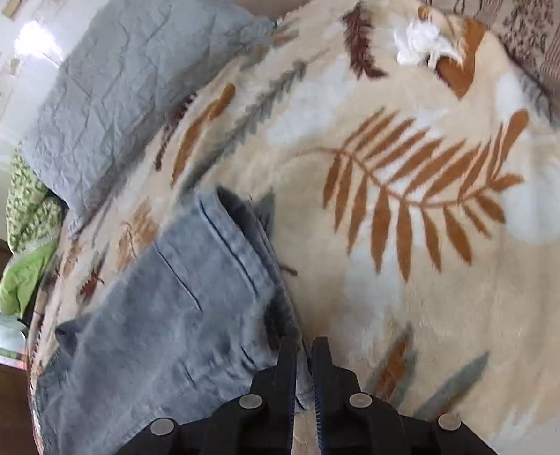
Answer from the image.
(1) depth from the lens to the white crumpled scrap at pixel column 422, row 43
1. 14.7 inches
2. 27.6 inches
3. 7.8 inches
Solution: 3. 7.8 inches
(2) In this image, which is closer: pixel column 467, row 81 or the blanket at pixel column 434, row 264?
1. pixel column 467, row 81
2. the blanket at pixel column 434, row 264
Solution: 2. the blanket at pixel column 434, row 264
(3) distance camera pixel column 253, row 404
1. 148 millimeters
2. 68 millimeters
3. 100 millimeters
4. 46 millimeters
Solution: 2. 68 millimeters
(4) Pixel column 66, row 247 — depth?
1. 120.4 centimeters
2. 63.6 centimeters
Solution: 2. 63.6 centimeters
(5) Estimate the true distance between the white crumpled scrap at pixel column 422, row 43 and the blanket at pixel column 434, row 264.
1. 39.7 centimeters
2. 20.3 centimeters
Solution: 2. 20.3 centimeters
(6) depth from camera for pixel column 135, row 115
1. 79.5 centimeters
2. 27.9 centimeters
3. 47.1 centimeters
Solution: 3. 47.1 centimeters
